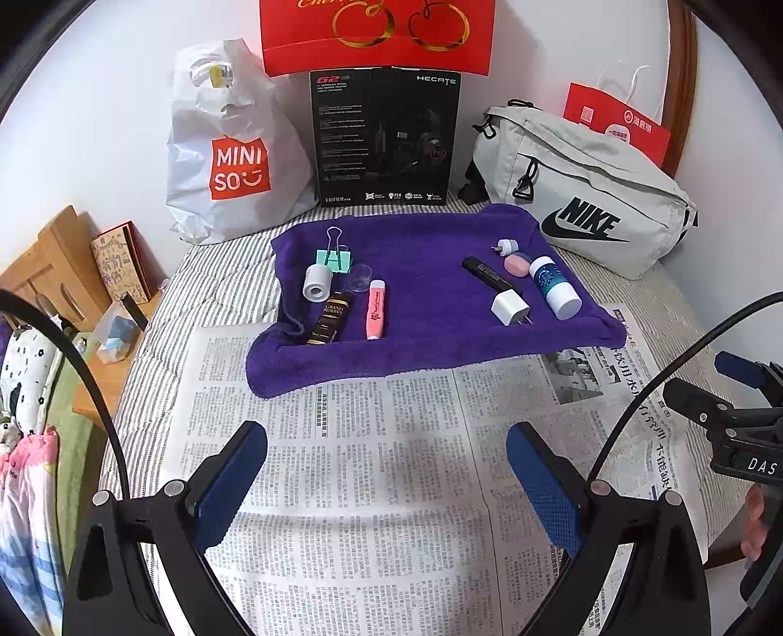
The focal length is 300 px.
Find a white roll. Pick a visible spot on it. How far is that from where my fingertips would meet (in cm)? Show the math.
Where the fingertips would meet: pixel (386, 418), depth ~ 13.1 cm
White roll: pixel (316, 290), depth ~ 31.0 cm
Ahead = object depth - fingertip depth = 31.0 - 13.1 = 17.9 cm
Right of the fingertips ~ -7.4 cm
Down from the fingertips ~ -8.7 cm
Straight-line distance = sqrt(ahead**2 + right**2 + down**2) = sqrt(17.9**2 + (-7.4)**2 + (-8.7)**2) = 21.2 cm
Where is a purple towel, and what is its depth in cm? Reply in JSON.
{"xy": [441, 323], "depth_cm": 29.9}
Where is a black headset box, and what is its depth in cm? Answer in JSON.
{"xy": [384, 124], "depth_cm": 35.3}
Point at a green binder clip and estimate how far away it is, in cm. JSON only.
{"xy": [335, 259], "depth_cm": 34.0}
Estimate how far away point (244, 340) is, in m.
0.287
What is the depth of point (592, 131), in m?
0.298
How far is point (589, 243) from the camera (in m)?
0.363
